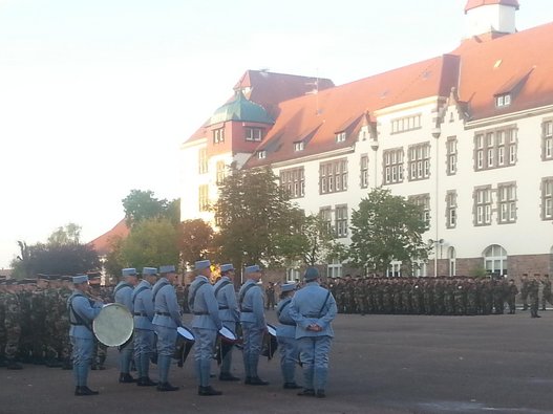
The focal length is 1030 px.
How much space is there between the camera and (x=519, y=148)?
188ft

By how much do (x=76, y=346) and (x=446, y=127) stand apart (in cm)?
4992

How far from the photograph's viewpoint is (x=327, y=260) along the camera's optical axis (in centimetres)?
6466

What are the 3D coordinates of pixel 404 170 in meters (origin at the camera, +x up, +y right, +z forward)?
(2.35, 8.18, 65.98)

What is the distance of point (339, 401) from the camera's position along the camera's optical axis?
13.4 m

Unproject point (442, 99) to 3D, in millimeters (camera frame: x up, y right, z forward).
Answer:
(6633, 10171, 63368)

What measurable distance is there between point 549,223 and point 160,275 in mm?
42466

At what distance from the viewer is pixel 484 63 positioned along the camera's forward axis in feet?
213

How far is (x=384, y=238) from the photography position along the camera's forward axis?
55.0 m

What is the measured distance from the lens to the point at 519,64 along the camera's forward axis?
61.4m

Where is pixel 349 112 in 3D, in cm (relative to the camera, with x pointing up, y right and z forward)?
(683, 531, 7447)

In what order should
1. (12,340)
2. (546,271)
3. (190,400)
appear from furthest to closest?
(546,271)
(12,340)
(190,400)

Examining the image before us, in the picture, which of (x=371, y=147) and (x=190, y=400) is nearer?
(x=190, y=400)

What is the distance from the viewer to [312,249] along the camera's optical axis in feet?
209

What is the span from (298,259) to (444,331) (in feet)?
114

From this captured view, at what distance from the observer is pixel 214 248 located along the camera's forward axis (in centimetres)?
6165

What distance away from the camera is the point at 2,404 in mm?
13849

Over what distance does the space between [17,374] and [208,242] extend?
51442 millimetres

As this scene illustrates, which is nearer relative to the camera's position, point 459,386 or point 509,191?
point 459,386

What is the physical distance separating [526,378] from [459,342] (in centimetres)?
799

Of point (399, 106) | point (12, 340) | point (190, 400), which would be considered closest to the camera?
point (190, 400)

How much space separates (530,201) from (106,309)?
4491 centimetres

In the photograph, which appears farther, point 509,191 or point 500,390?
point 509,191
